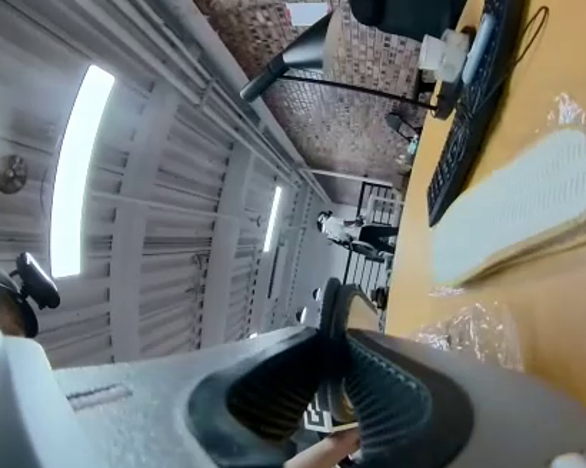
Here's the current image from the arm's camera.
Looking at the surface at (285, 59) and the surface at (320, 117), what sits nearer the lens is the surface at (285, 59).
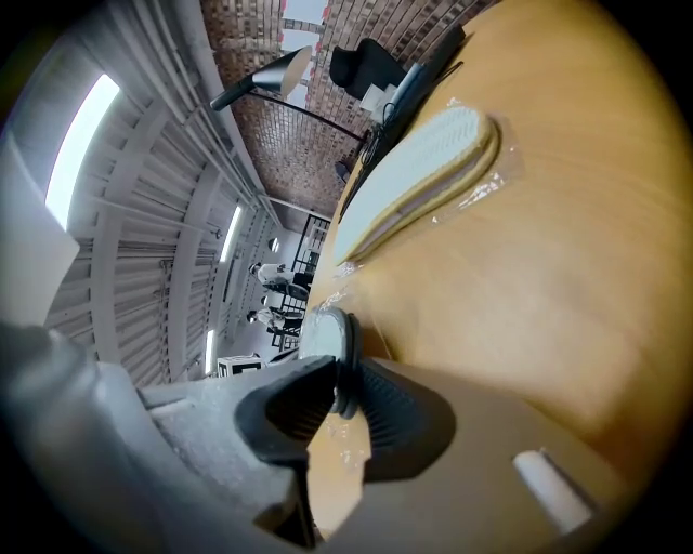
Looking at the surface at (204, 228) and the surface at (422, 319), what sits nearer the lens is the surface at (422, 319).
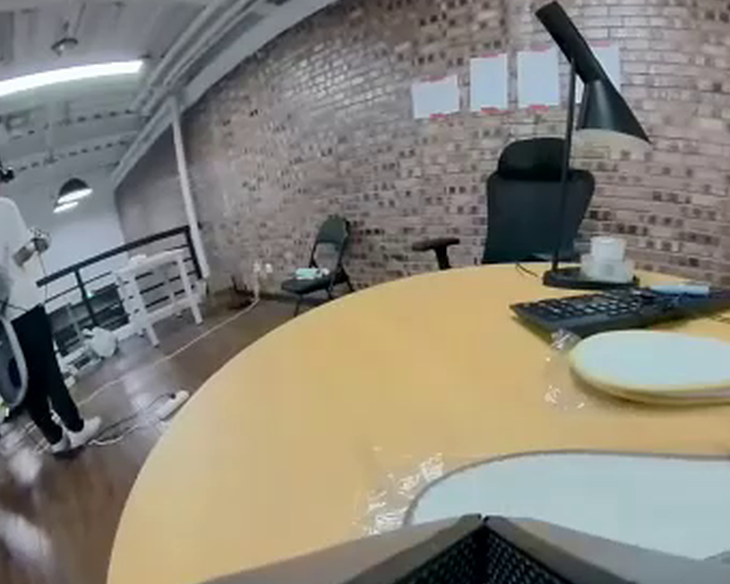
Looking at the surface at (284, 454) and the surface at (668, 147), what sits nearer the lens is the surface at (284, 454).
